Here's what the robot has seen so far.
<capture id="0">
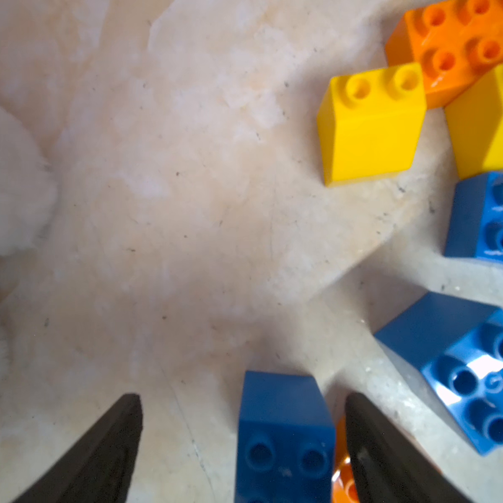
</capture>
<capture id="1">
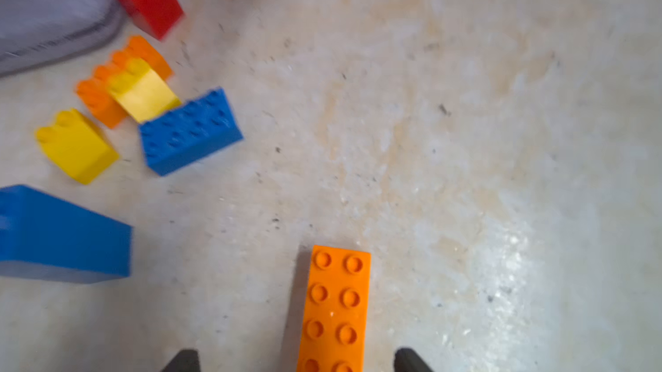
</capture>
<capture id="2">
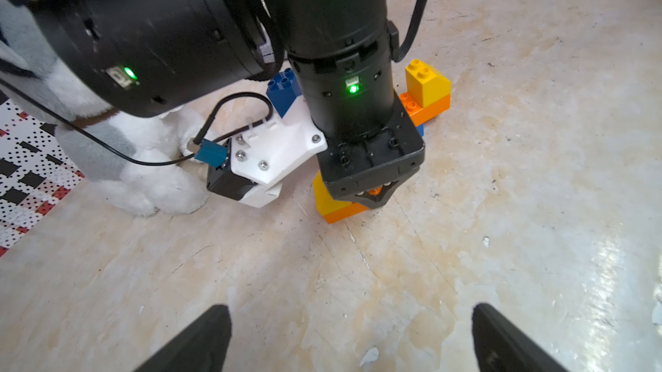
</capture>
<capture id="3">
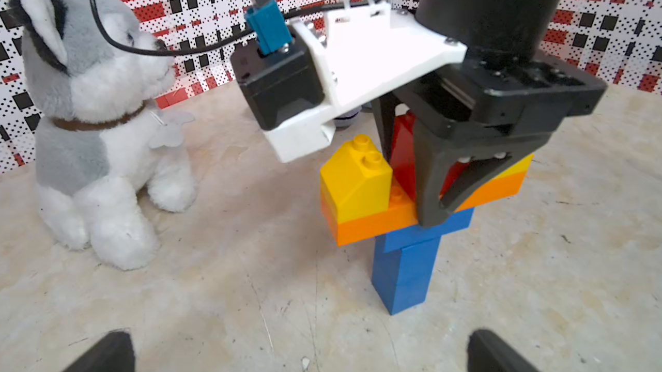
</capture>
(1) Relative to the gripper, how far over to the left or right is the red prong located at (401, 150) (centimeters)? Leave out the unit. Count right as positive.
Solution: +6.3
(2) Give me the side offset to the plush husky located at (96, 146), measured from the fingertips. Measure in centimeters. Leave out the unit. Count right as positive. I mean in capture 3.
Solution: -17.4
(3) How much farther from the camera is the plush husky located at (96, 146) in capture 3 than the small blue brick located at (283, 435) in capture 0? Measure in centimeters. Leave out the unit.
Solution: 21.9
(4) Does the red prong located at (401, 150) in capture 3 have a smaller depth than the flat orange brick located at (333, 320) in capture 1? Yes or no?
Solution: No.
